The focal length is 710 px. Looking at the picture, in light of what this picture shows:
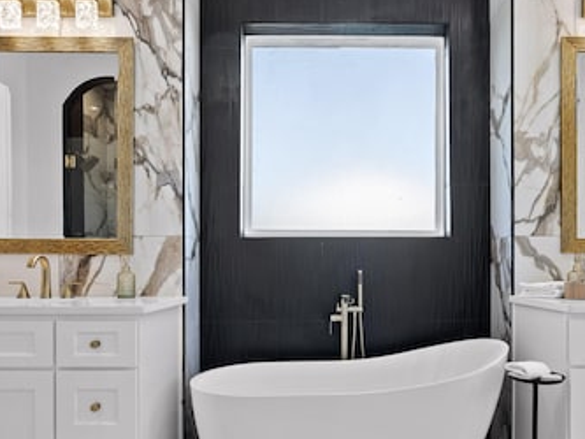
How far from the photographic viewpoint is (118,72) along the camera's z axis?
324 cm

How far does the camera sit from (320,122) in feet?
12.3

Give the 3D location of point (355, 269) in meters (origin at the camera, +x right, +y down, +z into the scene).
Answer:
(0.32, 0.25, 3.52)

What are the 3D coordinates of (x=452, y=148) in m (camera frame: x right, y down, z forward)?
(0.80, -0.35, 3.56)

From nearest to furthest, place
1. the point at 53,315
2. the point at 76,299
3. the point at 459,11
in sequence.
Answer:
the point at 53,315 → the point at 76,299 → the point at 459,11

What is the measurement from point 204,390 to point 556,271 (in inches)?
63.8

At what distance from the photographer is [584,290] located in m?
2.73

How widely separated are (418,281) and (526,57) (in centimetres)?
115

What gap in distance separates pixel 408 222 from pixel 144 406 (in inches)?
66.7

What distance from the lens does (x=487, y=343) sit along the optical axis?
2.92 m

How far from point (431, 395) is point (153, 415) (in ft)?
3.46

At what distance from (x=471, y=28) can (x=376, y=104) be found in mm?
591

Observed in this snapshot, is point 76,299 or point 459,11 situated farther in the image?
point 459,11

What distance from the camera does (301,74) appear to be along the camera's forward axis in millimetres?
3748

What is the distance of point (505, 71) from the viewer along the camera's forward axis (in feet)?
10.7

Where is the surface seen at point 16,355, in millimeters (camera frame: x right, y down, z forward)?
(-952, 474, 2492)

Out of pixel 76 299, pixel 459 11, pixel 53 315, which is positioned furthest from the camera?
pixel 459 11

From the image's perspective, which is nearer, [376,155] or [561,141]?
[561,141]

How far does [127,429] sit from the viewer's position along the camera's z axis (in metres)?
2.47

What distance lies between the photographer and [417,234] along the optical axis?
3602mm

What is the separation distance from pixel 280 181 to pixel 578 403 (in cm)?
189

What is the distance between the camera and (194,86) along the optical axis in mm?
3454

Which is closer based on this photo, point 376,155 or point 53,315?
point 53,315
